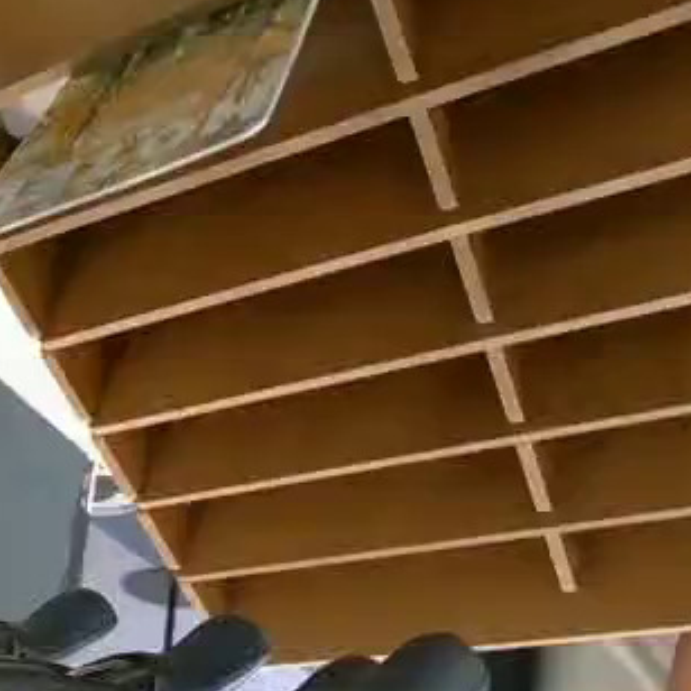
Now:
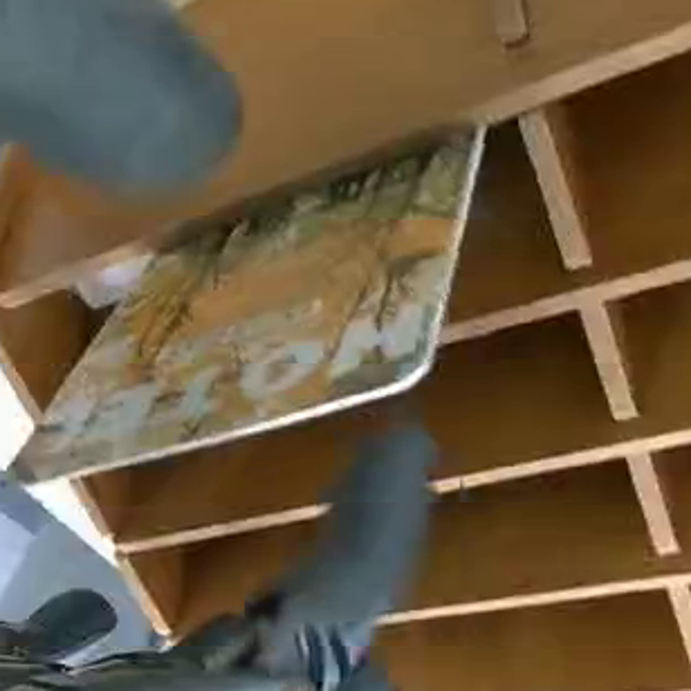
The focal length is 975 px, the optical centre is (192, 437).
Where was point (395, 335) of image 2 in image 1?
[248, 105]
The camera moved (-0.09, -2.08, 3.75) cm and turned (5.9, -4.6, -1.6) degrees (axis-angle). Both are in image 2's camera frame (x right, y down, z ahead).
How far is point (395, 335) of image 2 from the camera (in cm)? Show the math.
Match in image 1: (248, 105)
Lens distortion: small
With the camera's turn undone = (248, 105) rotated by (-5.9, 4.6, 1.6) degrees = (332, 214)
Shift in y = 214 − 335 = -121 px
Pixels from centre = 214 − 437 = -223 px
Depth = (focal length × move down − pixels from centre × move ahead) ÷ shift = (975 × (-2.08) − (-223) × 3.75) ÷ (-121) = (-2028 − (-836.25)) ÷ (-121) = -1191.75 ÷ (-121) = 9.8 cm
